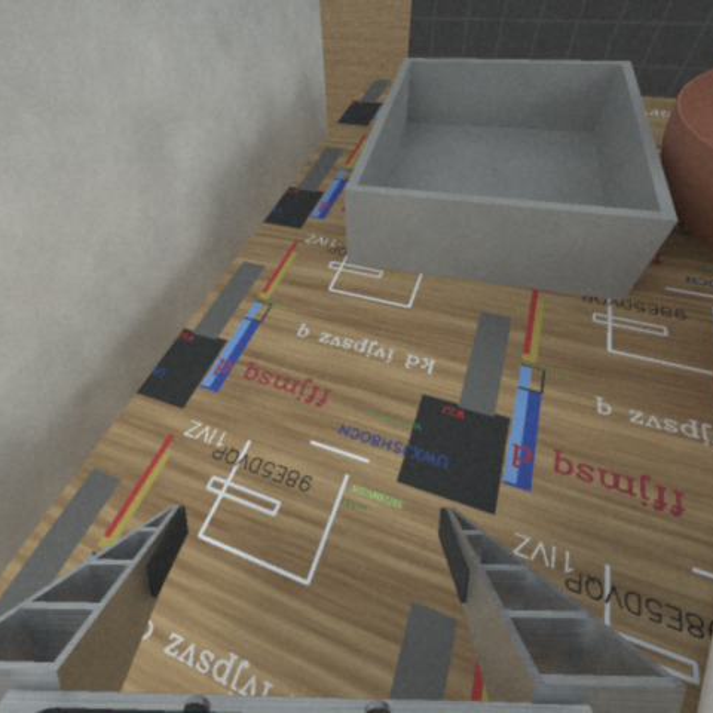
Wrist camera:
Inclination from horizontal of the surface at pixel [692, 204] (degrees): 62
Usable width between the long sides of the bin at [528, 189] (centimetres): 16.6
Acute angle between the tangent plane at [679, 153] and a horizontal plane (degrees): 80
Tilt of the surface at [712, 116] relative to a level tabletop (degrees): 66
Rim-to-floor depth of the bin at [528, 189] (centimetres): 5.3
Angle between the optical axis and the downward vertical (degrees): 37
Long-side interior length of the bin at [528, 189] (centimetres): 19.7
